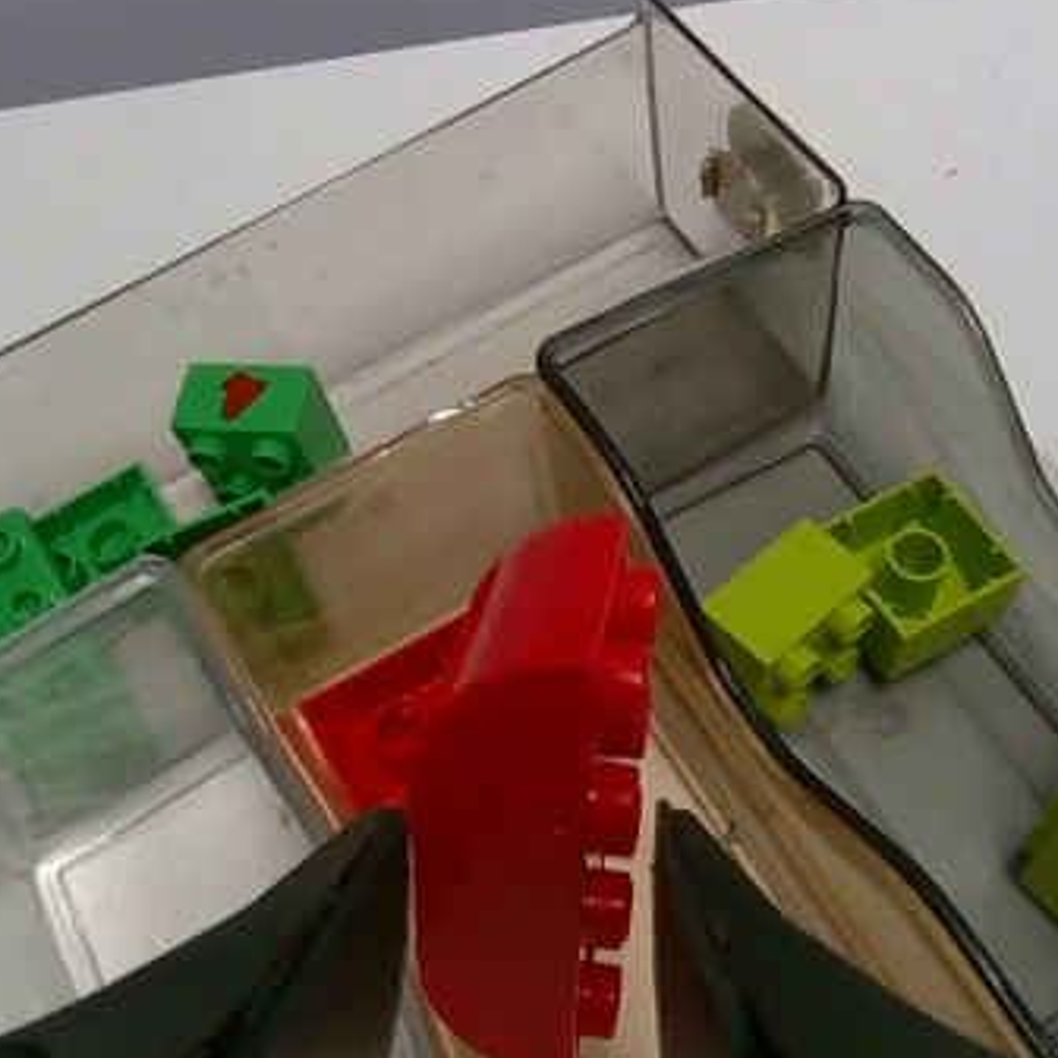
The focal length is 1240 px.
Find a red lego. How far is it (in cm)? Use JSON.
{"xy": [527, 785], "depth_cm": 13.2}
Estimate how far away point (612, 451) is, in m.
0.226
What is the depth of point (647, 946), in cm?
25.7
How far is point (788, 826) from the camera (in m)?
0.236
